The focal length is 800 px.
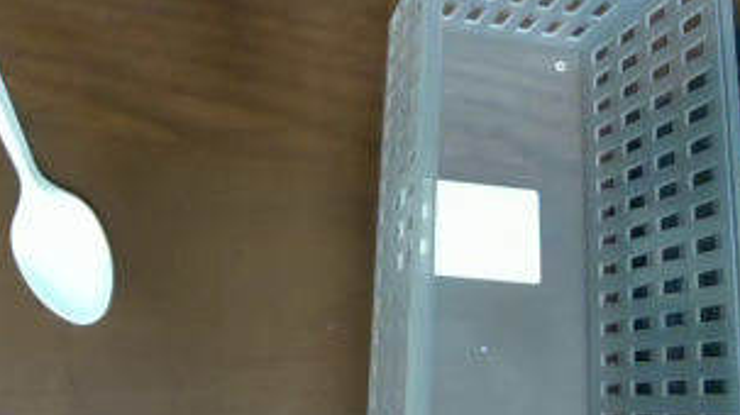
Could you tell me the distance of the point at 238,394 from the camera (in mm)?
335

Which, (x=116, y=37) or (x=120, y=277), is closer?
(x=120, y=277)

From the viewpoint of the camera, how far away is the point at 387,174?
36.8 centimetres

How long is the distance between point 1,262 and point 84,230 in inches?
1.53

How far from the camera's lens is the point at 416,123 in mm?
298

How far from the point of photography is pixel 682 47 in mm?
355

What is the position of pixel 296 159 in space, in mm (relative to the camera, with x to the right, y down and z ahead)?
(-35, -22, 369)

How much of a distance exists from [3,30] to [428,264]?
0.721 ft

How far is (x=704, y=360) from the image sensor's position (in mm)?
321

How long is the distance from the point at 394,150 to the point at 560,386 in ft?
0.440

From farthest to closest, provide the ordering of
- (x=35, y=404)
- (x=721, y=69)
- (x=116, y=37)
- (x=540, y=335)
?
(x=540, y=335) → (x=116, y=37) → (x=721, y=69) → (x=35, y=404)

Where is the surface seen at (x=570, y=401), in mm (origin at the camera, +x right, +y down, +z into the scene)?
(89, 89, 377)

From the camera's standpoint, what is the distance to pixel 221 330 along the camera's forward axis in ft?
1.115

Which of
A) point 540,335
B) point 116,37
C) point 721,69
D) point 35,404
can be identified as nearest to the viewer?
point 35,404

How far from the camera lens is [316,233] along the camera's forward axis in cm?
36.3

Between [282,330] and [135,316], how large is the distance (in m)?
0.064

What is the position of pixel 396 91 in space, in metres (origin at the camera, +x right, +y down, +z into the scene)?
(0.011, -0.053, 0.370)

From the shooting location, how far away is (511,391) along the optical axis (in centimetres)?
37.0

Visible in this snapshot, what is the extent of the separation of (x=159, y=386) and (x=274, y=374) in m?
0.050

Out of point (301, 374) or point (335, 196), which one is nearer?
point (301, 374)

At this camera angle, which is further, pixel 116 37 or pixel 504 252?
pixel 504 252

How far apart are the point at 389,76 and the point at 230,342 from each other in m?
0.147

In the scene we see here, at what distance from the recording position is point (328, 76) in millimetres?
384
